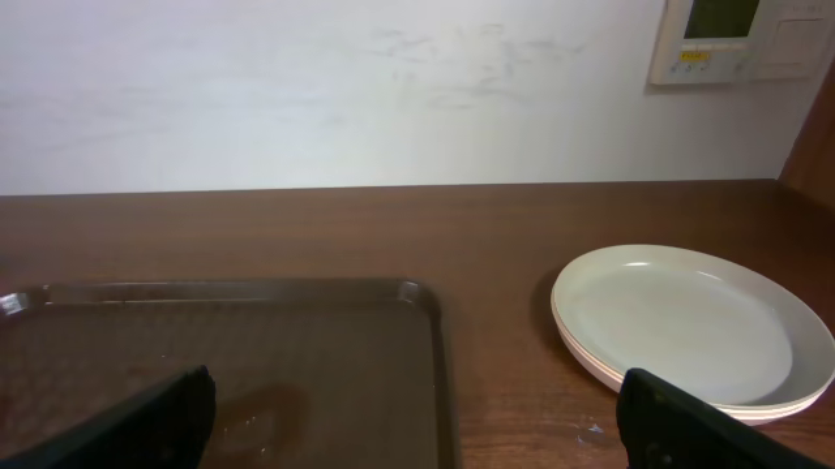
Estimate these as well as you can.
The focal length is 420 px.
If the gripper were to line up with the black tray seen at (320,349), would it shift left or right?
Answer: Left
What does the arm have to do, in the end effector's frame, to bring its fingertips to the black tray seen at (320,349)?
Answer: Left 7.5 centimetres / down 15.2 centimetres / forward 19.3 centimetres
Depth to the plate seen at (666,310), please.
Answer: 35.7 centimetres
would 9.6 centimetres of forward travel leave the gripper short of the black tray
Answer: Yes
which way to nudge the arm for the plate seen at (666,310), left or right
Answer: Right
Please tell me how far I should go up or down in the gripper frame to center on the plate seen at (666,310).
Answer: Down 13.7 centimetres
